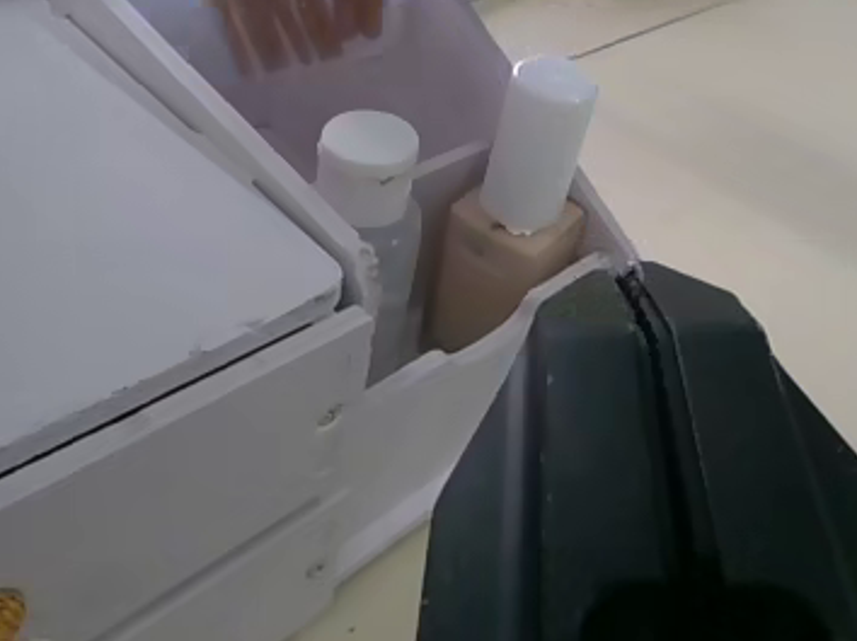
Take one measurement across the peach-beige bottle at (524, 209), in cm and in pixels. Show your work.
True span ≈ 3.7 cm
Edge pixels: (466, 195), (584, 224)
Span in pixels = sqrt((584 - 466)^2 + (224 - 195)^2) = 122 px
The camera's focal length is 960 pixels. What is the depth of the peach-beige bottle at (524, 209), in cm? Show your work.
Depth = focal length * true span / span in pixels = 960 * 3.7 / 122 = 29.1 cm
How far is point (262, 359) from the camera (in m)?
0.172
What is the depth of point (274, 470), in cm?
19.0
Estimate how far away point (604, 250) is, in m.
0.289
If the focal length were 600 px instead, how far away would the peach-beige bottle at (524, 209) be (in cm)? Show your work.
Depth = focal length * true span / span in pixels = 600 * 3.7 / 122 = 18.2 cm
